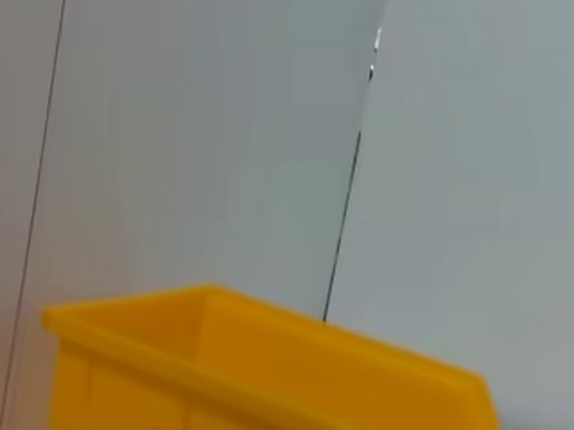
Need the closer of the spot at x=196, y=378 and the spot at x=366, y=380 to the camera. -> The spot at x=196, y=378.
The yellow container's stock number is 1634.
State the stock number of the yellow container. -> The yellow container's stock number is 1634.
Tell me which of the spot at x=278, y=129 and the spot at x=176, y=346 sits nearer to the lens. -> The spot at x=176, y=346.
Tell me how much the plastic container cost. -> Can't tell from the photo.
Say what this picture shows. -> The picture shows the upper part of a yellow-orange open container in front of a plain grey panelled surface.
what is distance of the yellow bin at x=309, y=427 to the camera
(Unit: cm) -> ~46.3 cm.
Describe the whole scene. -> A yellow-orange, open-topped container sits at the bottom of the view, slightly blurred and cut off by the lower edge. Behind it is a plain, pale grey surface crossed by two thin, dark, slanted lines that look like seams. A few small bright and dark marks show near the top of the right-hand line.
